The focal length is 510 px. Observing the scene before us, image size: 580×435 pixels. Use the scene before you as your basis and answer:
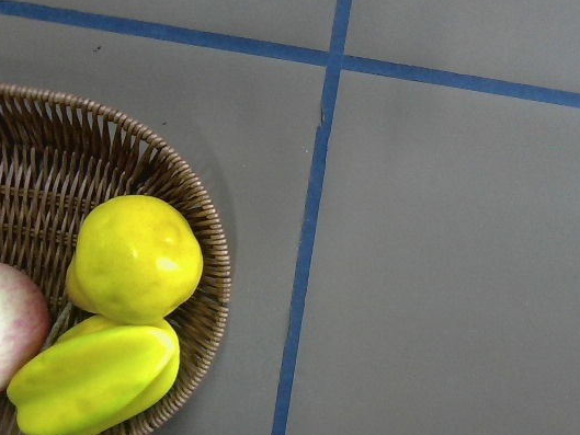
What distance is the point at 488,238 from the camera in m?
0.365

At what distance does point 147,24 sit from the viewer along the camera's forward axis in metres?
0.338

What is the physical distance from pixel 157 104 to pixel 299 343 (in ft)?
0.639

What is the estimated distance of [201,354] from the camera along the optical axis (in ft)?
1.068

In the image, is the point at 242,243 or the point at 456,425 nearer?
the point at 242,243

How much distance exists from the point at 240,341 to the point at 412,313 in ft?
0.415

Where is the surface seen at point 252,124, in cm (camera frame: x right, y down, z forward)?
(-2.6, -6.4, 34.8)

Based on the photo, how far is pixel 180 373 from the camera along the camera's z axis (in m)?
0.327

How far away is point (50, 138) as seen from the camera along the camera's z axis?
1.078 feet

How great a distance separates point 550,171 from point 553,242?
0.172ft

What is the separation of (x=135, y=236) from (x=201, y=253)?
0.047 metres

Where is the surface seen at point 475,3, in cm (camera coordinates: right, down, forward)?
(12.8, -14.8, 34.5)

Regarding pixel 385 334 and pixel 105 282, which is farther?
pixel 385 334

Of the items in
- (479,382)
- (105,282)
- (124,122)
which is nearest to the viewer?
(105,282)

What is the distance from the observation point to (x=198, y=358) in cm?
32.6

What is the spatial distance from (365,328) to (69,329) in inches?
7.88

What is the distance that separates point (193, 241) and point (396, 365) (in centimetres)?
17.7

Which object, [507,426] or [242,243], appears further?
[507,426]

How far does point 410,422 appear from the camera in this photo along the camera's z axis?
0.378 m

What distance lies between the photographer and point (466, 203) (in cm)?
36.1

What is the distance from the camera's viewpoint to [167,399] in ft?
1.062

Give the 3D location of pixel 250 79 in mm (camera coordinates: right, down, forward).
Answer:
(-27, -94, 345)

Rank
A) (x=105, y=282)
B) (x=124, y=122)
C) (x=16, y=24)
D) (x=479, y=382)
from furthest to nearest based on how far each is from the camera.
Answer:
1. (x=479, y=382)
2. (x=16, y=24)
3. (x=124, y=122)
4. (x=105, y=282)
